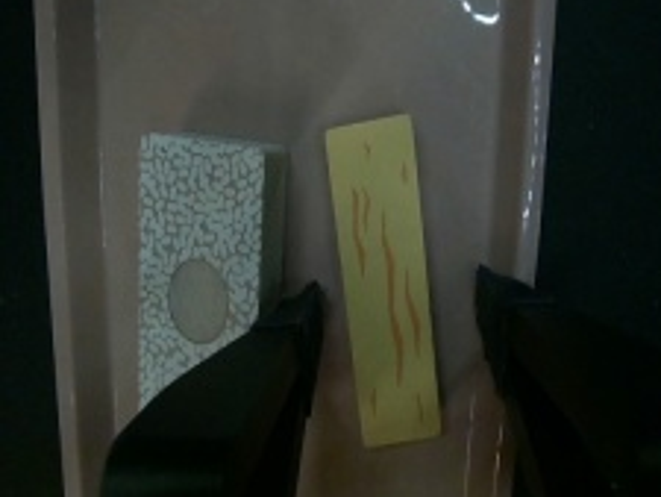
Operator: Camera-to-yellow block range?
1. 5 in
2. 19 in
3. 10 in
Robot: 1. 5 in
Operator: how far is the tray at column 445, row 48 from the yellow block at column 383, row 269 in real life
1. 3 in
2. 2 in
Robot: 2. 2 in
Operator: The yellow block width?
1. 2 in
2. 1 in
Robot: 2. 1 in
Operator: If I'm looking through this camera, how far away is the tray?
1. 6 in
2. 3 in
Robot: 1. 6 in
